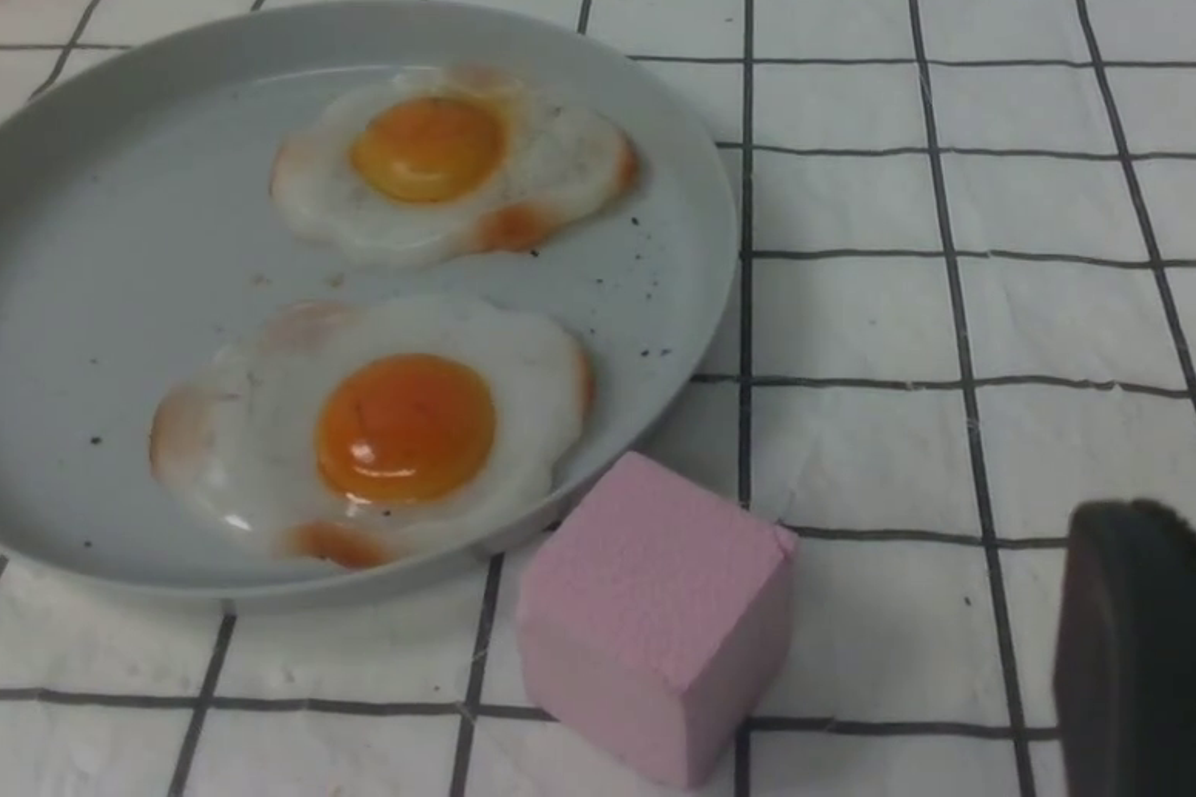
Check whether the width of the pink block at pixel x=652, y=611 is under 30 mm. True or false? False
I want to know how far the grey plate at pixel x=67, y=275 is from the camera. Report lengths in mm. 326 mm
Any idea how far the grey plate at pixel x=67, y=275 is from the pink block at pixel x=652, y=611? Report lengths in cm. 18.1 cm
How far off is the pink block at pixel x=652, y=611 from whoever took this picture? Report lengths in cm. 22.2 cm
